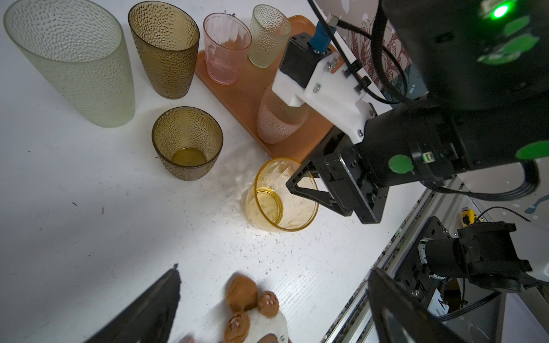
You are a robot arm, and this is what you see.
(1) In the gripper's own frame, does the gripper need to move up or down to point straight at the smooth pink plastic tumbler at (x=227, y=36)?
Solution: up
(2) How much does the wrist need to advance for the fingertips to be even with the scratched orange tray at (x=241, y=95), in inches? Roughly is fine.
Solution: approximately 13 in
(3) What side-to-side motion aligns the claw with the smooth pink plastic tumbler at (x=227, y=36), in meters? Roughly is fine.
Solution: left 0.07 m
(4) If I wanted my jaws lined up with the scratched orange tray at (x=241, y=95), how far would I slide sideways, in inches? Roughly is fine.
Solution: left 2 in
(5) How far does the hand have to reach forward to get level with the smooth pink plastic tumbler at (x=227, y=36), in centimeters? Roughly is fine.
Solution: approximately 33 cm
